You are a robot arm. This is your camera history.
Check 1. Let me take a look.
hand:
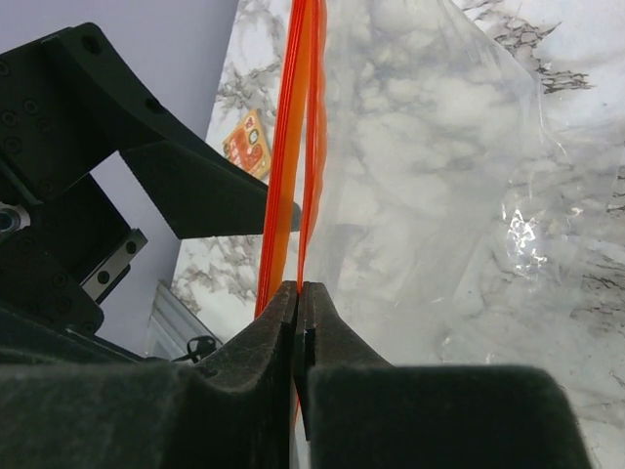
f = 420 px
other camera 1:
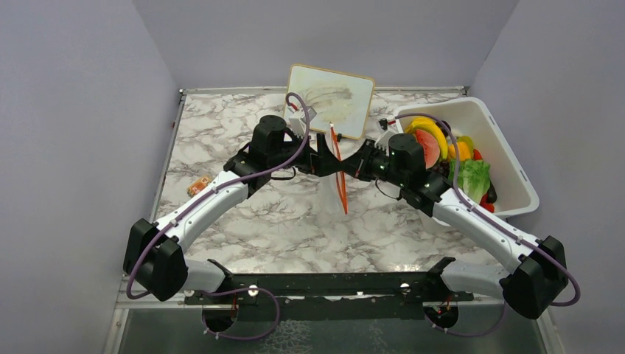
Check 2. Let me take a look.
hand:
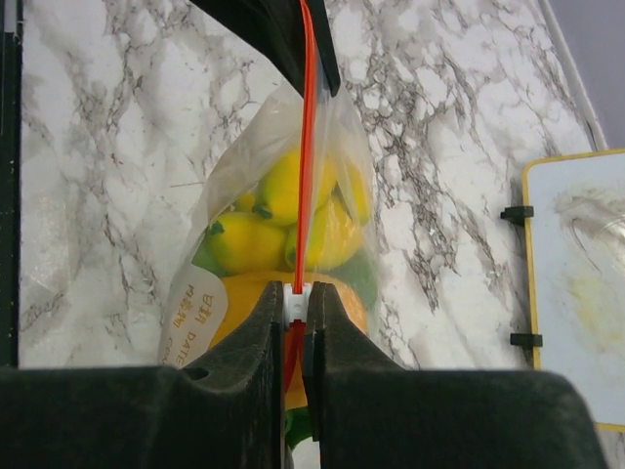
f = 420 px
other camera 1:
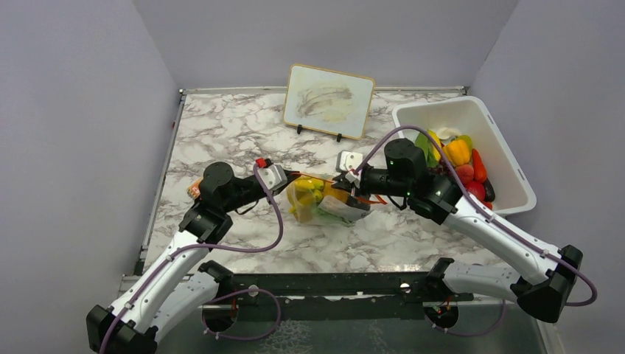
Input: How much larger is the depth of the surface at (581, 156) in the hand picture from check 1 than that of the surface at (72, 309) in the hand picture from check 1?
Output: By about 11.8 cm.
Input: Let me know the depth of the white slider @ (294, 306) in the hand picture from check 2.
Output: I'd say 13.1 cm.
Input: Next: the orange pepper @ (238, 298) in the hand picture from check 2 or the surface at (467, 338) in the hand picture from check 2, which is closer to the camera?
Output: The orange pepper @ (238, 298) in the hand picture from check 2, I think.
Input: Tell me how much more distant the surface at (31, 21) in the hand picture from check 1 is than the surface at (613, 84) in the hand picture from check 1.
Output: Around 28.1 cm deeper.
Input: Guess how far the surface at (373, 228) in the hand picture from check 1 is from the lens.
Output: About 41.7 cm from the camera.
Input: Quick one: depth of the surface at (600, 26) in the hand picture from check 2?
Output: That's 62.2 cm.
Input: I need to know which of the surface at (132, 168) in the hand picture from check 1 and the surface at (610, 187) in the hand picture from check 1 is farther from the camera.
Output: I think the surface at (610, 187) in the hand picture from check 1.
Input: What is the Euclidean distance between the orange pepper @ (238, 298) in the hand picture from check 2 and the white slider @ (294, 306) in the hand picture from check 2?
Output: roughly 3.7 cm
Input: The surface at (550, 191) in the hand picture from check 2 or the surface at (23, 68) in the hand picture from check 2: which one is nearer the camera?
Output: The surface at (23, 68) in the hand picture from check 2 is closer.
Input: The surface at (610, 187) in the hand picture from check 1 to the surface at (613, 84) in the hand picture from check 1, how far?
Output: About 7.0 cm apart.
